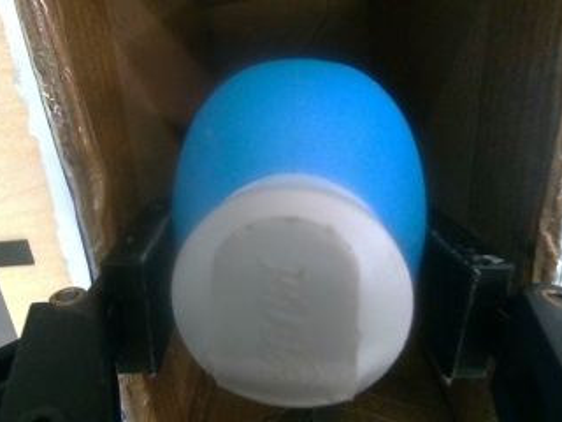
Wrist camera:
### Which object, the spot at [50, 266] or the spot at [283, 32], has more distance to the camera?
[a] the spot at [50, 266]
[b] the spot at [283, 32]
a

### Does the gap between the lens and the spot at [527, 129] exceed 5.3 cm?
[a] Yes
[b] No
a

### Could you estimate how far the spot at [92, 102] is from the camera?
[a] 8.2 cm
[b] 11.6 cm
a

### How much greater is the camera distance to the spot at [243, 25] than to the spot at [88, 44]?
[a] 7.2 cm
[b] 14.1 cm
b

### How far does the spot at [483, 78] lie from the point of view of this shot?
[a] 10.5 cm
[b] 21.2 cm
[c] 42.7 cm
a

